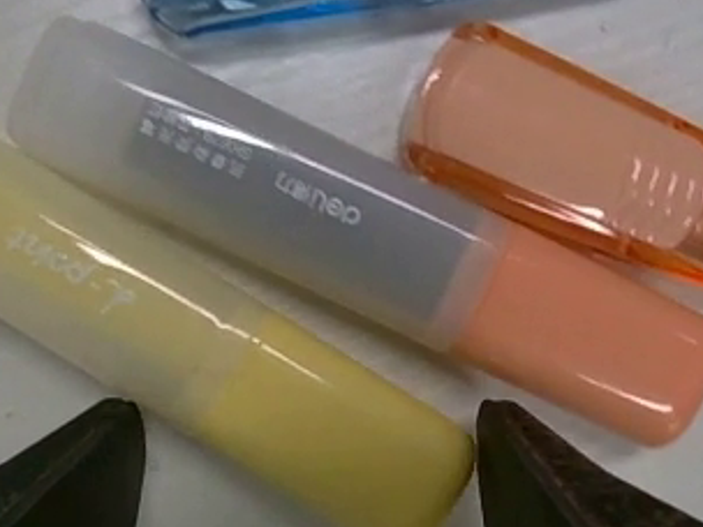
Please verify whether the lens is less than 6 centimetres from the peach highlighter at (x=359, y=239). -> nope
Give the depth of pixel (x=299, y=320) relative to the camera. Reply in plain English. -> The camera is 15.2 centimetres from pixel (x=299, y=320).
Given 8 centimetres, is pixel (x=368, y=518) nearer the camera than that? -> nope
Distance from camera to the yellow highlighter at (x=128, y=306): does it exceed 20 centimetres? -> nope
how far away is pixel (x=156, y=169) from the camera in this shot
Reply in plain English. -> Roughly 14.1 centimetres.
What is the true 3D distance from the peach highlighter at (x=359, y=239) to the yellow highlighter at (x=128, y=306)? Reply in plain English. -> Straight line: 3.7 centimetres.
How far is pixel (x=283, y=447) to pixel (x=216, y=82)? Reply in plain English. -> Straight line: 5.9 centimetres.
